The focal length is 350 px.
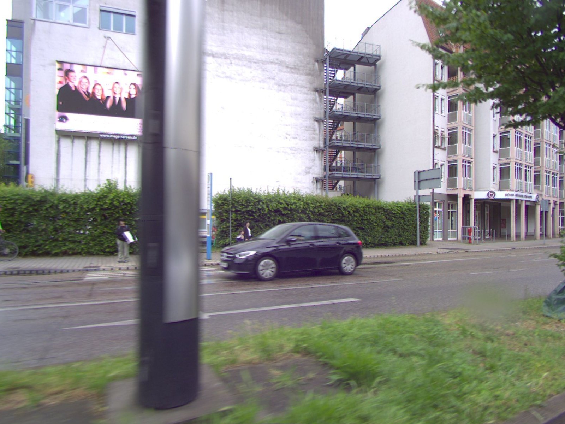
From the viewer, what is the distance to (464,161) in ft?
102

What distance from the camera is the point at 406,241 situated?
75.3 feet

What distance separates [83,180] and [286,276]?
84.8 feet

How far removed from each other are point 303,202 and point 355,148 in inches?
971

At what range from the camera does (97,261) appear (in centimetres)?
1233

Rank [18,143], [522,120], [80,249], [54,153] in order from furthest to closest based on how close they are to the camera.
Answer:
[18,143], [54,153], [80,249], [522,120]

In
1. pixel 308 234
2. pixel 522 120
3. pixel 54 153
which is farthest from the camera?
pixel 54 153

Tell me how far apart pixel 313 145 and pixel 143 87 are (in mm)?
33323

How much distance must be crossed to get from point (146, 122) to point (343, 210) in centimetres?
1801

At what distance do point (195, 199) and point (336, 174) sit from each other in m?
33.5

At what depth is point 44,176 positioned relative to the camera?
27.9 metres

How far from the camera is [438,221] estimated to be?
31023 millimetres

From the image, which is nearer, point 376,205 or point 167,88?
point 167,88

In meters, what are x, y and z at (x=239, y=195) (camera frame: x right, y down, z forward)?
(-2.07, -0.77, 16.72)

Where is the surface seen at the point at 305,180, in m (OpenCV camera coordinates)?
(2.33, -2.99, 34.48)

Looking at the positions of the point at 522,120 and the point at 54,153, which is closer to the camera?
the point at 522,120

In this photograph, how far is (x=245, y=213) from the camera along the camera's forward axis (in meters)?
17.0

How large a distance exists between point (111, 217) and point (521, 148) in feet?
116

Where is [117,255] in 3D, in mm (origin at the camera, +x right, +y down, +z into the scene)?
(-6172, 1574, 12844)

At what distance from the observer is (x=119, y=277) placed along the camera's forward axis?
41.8 ft

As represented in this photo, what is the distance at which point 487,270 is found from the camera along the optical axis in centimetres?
1068

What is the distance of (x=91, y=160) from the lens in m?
28.9
